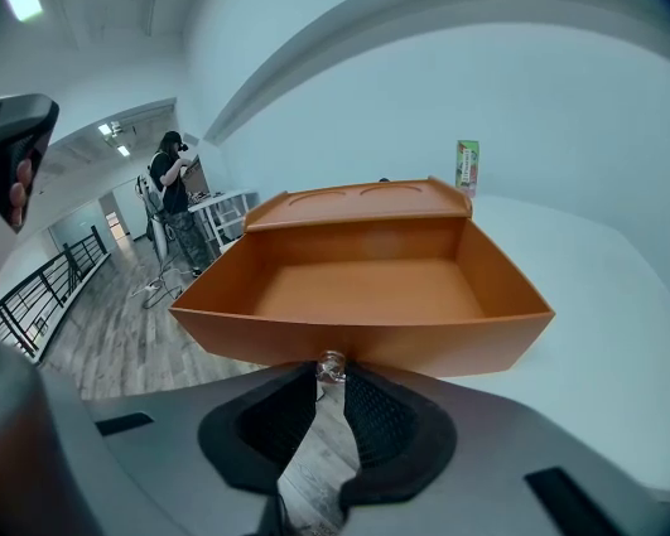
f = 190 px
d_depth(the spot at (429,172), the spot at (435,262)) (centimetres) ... 48
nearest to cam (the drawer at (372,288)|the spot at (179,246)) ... drawer at (372,288)
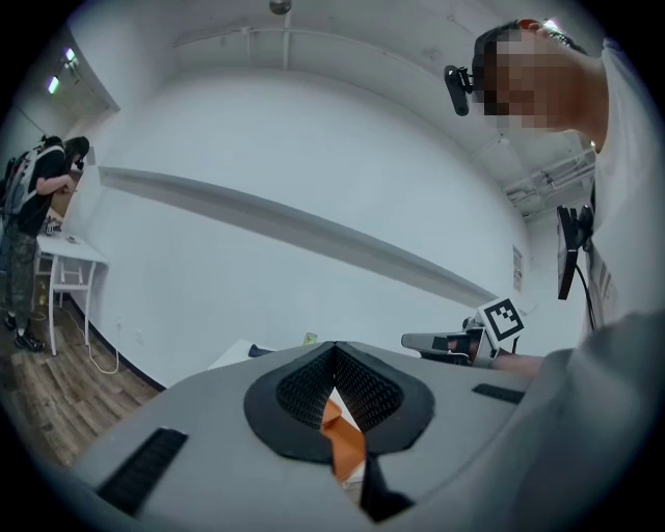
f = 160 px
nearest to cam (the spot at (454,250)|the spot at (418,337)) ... spot at (418,337)
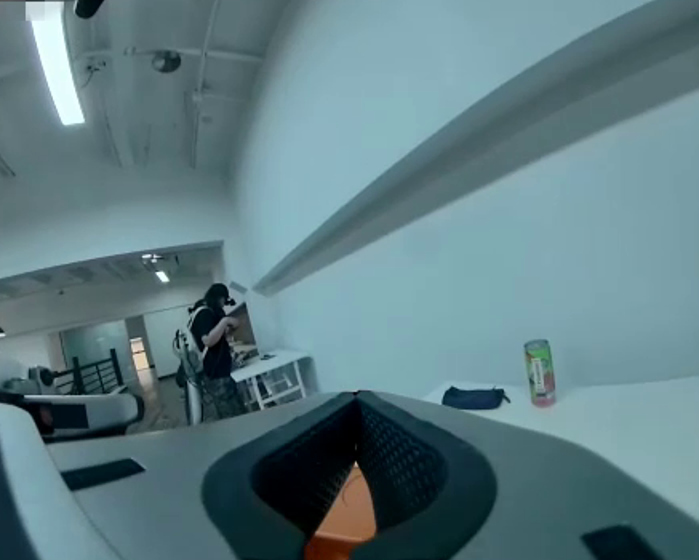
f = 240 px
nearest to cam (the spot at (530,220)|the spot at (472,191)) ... spot at (530,220)
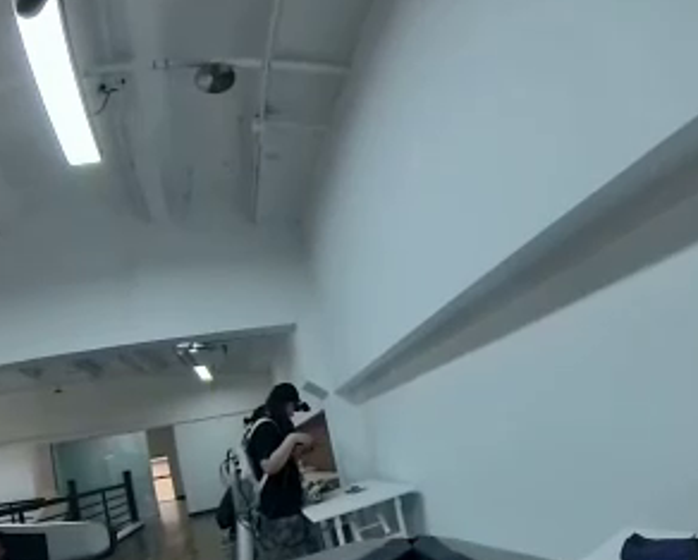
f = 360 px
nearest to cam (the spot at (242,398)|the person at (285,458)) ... person at (285,458)
